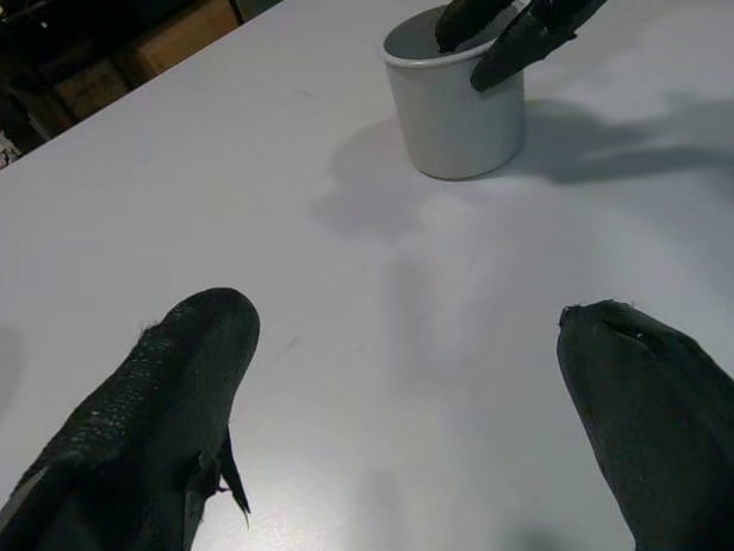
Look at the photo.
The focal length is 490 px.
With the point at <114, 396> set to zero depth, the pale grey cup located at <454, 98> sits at 19.5cm.
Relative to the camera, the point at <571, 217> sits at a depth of 25.5cm.
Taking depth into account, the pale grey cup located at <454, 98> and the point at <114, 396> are 23.8cm apart.
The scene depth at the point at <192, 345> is 7.3cm.
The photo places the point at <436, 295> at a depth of 24.4cm.
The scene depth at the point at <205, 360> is 7.4cm.
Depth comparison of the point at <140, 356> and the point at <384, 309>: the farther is the point at <384, 309>.
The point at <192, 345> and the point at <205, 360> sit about 0.3cm from each other.
